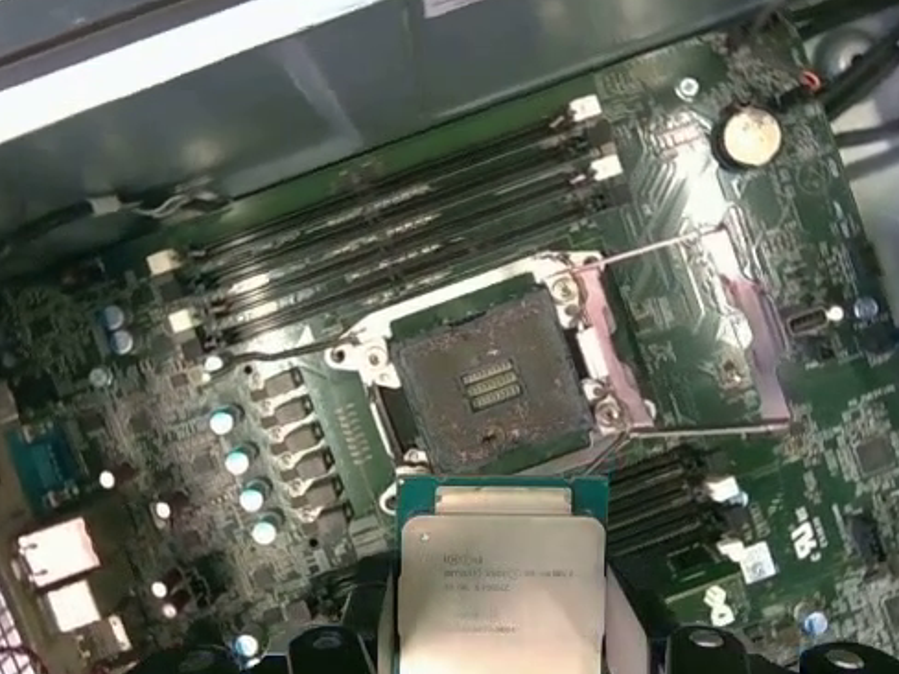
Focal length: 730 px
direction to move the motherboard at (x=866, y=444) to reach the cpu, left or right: left
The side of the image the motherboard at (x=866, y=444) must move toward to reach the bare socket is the left.
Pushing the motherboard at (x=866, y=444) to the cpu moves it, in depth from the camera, closer
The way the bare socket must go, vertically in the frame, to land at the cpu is down.
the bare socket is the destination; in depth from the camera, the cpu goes farther
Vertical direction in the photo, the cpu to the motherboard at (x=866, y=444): up.
